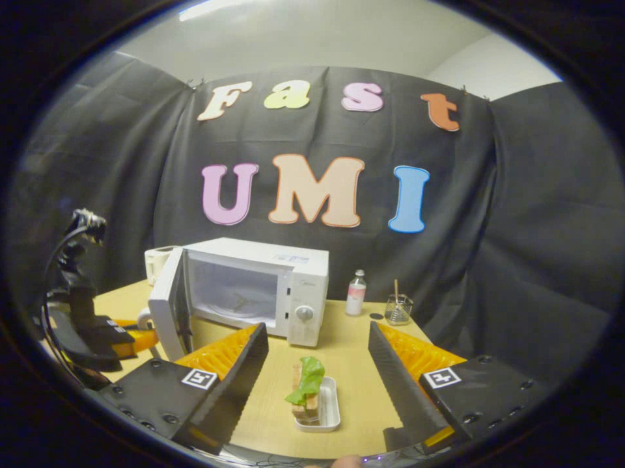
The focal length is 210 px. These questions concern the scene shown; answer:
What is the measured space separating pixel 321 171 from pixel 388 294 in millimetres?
638

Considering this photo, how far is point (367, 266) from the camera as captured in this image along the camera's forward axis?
80.6cm

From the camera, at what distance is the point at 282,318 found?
19.55 inches

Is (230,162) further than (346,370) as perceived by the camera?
Yes

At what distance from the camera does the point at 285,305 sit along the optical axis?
484mm

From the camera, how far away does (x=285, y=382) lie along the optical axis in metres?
0.332

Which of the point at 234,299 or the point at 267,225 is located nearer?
the point at 234,299

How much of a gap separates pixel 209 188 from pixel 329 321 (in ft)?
2.615

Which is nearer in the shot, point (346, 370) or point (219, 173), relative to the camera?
point (346, 370)

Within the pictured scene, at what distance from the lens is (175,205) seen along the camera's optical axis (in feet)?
2.803

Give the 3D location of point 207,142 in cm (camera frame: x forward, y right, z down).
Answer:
(82.6, -51.2, -50.3)

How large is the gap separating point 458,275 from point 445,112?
0.910 meters

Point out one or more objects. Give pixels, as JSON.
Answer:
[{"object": "small white tray", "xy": [329, 406]}]

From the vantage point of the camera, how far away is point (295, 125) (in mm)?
783

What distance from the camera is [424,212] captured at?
77.7 cm

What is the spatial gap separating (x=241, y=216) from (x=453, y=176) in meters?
0.943

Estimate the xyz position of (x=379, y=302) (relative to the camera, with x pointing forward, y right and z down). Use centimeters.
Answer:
(81.5, 28.7, 33.3)

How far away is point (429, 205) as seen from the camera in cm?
77.1
